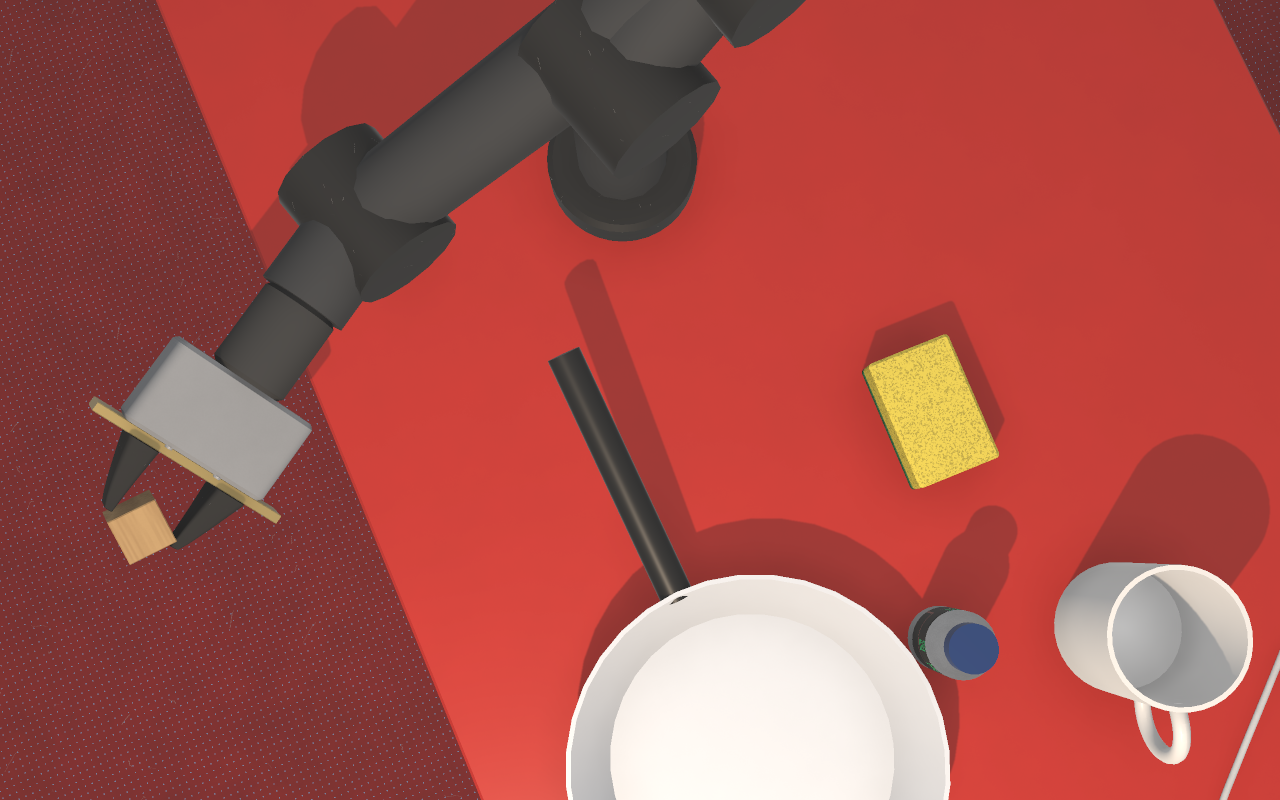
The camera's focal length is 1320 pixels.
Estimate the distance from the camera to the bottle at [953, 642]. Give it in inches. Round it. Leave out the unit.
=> 31
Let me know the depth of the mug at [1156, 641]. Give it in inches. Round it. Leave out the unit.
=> 34
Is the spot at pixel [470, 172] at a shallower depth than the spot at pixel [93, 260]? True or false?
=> true
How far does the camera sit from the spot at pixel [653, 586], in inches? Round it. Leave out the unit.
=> 33
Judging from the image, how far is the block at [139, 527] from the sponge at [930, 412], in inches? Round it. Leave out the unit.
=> 20
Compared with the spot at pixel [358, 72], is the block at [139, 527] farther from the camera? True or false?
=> false
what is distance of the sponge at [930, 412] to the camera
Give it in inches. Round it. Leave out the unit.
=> 34
